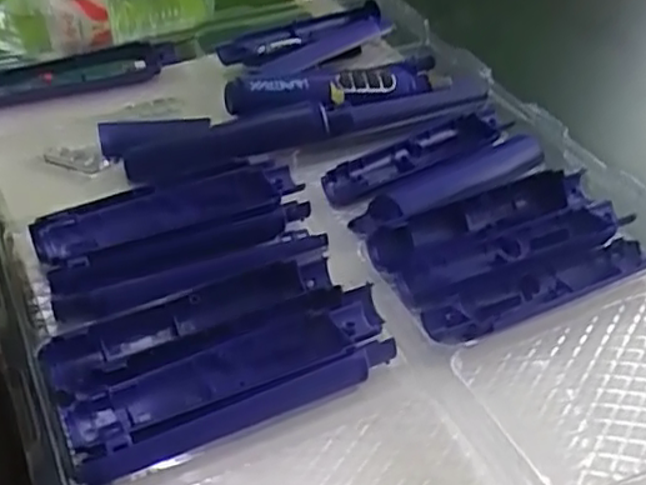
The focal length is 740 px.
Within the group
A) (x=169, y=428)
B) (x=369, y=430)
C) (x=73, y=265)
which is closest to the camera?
(x=169, y=428)

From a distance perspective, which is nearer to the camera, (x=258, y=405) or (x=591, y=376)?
(x=258, y=405)

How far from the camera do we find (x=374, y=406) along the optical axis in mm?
411

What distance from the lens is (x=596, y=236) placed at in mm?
490

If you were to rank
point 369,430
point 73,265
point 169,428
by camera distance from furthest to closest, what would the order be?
1. point 73,265
2. point 369,430
3. point 169,428

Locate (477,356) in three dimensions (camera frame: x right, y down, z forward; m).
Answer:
(0.088, 0.065, 0.423)

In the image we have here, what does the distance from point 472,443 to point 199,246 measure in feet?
0.646

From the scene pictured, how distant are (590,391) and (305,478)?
0.542 ft

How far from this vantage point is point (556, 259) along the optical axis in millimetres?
490

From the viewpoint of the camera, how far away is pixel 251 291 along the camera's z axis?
1.439ft

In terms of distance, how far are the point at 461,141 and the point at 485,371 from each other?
0.738 ft

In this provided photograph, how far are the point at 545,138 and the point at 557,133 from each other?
0.034 feet

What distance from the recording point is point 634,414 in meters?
0.404

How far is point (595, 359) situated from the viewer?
0.430m

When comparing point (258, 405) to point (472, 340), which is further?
point (472, 340)

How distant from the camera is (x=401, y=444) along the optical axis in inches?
15.50

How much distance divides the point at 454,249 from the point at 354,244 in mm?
69

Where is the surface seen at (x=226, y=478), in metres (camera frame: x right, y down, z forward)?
(-0.048, 0.118, 0.373)

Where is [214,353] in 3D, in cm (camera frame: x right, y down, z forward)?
(-5.8, 5.9, 39.9)

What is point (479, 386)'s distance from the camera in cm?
41.5

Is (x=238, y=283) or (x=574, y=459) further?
(x=238, y=283)

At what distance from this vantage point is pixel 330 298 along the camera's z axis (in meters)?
0.429

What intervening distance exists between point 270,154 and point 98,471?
267mm
